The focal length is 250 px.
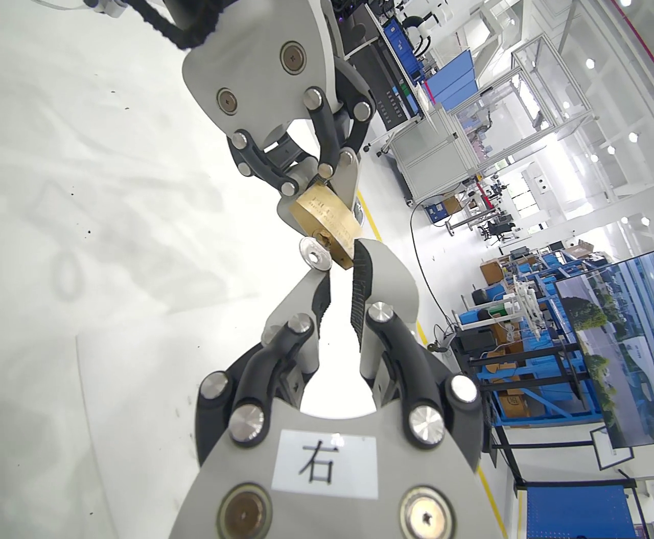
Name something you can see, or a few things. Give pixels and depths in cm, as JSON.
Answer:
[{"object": "brass padlock", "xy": [326, 221], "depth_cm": 13.2}]

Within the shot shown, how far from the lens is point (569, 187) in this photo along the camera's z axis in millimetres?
5078

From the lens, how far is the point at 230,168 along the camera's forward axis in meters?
0.332

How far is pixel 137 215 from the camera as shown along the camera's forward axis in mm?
228

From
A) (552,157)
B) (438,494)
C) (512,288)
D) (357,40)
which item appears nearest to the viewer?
(438,494)

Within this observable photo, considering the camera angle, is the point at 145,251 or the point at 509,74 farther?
the point at 509,74

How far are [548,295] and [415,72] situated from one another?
11.561ft

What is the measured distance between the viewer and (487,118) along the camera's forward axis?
2777 mm

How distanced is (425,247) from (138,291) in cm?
321.8

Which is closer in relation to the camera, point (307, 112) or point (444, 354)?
point (307, 112)

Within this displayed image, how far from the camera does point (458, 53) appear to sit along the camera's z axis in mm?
5740

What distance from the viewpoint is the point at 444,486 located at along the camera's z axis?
5.2 centimetres

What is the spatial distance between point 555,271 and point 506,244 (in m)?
2.055

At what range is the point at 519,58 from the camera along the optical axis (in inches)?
94.29

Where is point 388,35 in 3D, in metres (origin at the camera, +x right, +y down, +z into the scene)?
(0.655, -2.456, 2.580)

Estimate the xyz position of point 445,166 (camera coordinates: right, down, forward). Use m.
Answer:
(1.425, -1.105, 2.948)

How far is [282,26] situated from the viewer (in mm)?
98

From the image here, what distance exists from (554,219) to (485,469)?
5.795 m
